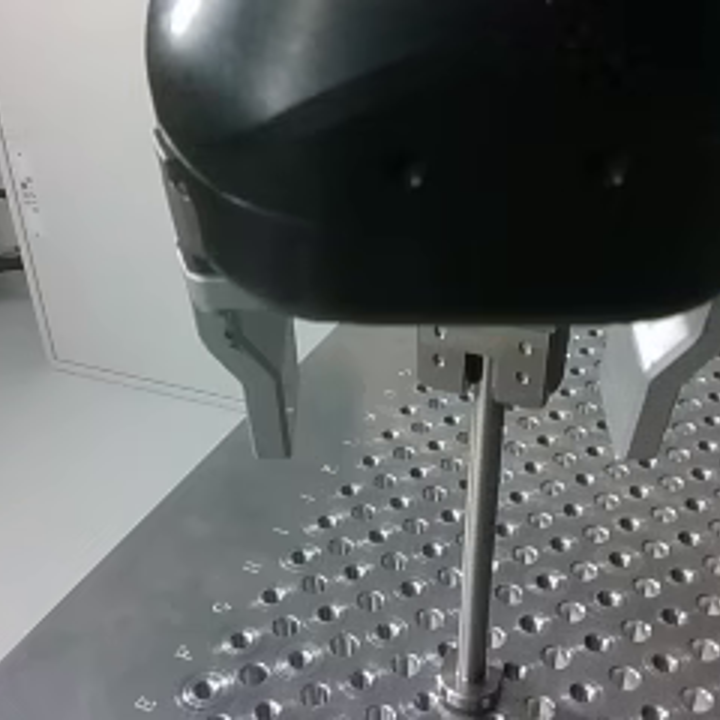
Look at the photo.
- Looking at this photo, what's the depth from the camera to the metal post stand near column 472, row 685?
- 10.1in
